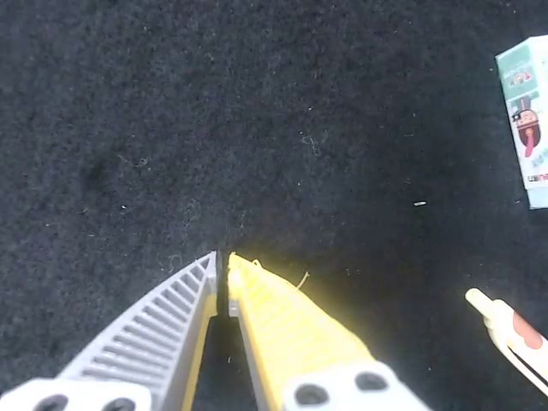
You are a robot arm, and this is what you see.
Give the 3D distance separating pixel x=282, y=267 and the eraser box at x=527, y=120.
10.9 cm
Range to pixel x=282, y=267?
13.8 cm
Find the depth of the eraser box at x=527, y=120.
14.8 cm
